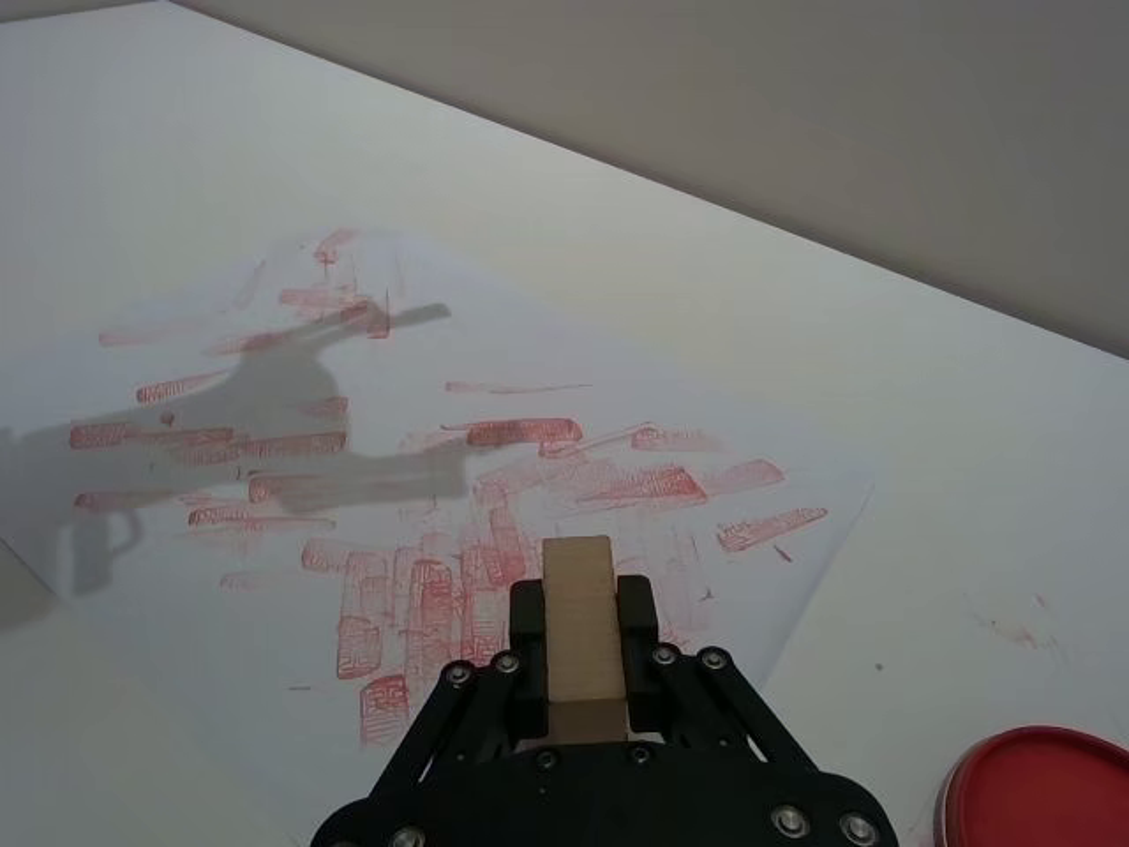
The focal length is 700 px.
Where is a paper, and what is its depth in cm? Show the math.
Position in the image: (288, 477)
Edges: (81, 614), (716, 394)
Apparent size = √((716 − 81)² + (614 − 394)²) = 672 px
Physical size ≈ 22.8 cm
Distance from the camera = focal length × physical size ÷ apparent size = 700 × 22.8 ÷ 672 = 23.8 cm
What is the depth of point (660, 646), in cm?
14.8
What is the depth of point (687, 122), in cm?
39.1
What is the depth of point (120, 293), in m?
0.315
